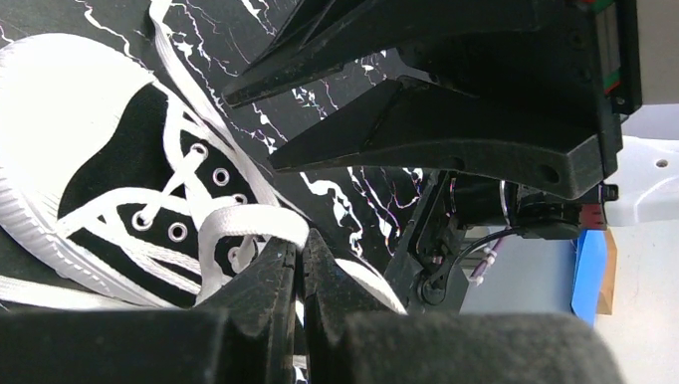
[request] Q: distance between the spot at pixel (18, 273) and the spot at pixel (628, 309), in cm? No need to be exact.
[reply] Roughly 269 centimetres in a straight line.
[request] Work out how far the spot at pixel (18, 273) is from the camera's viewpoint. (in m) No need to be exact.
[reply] The depth is 0.18 metres.
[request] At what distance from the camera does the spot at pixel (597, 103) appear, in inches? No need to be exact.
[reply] Somewhere near 5 inches.
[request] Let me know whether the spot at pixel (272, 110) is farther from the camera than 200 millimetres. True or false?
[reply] true
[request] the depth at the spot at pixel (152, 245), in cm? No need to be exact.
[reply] It's about 18 centimetres away.
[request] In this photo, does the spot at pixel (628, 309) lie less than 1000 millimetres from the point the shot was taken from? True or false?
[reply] false
